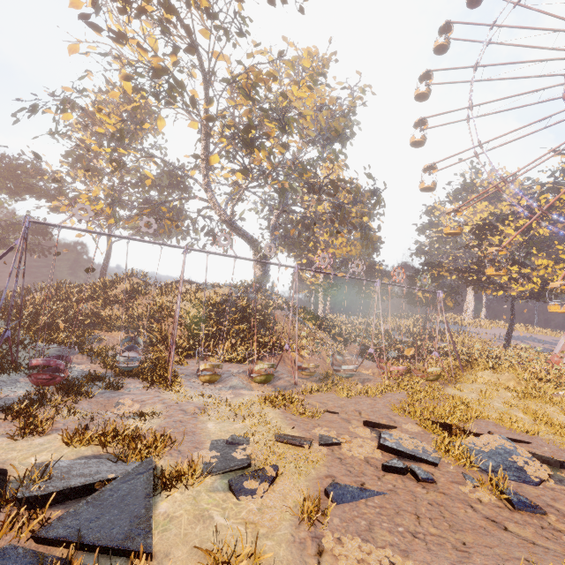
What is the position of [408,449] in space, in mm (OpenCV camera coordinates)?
(3709, 4932, 8328)

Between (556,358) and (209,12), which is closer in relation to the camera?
(209,12)

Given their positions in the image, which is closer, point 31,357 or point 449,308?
point 31,357

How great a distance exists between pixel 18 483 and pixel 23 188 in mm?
42626

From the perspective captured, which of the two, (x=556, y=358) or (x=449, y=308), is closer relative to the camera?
(x=556, y=358)

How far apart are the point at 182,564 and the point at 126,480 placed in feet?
5.81

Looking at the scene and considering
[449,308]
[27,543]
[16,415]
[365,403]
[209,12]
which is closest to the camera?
[27,543]

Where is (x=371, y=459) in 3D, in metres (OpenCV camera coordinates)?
(2.45, 4.89, 7.81)

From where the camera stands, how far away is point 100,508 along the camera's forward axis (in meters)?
4.65

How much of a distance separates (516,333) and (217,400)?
64.0 meters

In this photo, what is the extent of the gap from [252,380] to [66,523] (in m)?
9.79

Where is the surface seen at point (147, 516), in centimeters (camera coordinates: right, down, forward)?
(-217, 378, 455)

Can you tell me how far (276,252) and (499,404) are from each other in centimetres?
4834

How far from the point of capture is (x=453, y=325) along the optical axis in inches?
2227

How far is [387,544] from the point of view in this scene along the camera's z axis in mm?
4996

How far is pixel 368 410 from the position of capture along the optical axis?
1166cm

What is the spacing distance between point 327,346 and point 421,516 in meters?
16.8

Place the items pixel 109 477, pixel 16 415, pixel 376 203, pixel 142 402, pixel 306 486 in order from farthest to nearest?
pixel 376 203 → pixel 142 402 → pixel 16 415 → pixel 306 486 → pixel 109 477

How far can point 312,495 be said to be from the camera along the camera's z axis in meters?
5.79

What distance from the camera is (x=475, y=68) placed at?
94.9 ft

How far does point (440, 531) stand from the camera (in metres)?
5.45

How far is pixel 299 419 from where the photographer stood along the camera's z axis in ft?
32.7

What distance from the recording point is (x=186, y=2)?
1579cm
